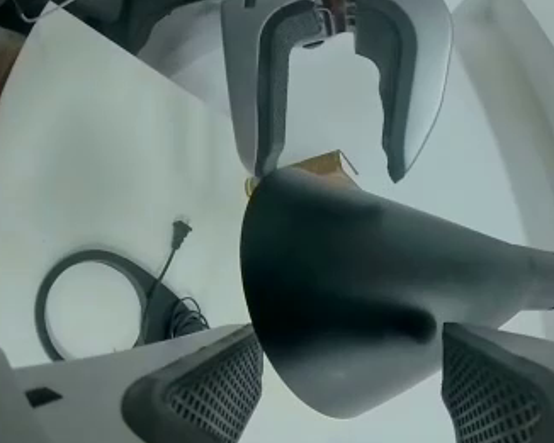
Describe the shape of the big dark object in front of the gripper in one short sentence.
It is shaped like a cone that narrows towards the right.
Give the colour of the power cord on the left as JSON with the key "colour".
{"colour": "black"}
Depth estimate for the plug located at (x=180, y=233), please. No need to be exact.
Along the camera's viewing axis, the plug located at (x=180, y=233) is 41 cm out.
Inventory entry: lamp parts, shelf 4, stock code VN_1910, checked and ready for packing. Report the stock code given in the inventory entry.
Stock code VN_1910
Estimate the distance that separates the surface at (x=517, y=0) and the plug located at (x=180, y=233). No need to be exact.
The actual distance between the surface at (x=517, y=0) and the plug located at (x=180, y=233) is close to 86 cm.
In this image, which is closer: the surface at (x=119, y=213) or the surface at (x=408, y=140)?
The nearer to the camera, of the surface at (x=119, y=213) and the surface at (x=408, y=140), is the surface at (x=408, y=140).
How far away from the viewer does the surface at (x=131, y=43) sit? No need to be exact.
Looking through the camera, the surface at (x=131, y=43) is about 67 cm away.
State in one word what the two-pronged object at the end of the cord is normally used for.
Power
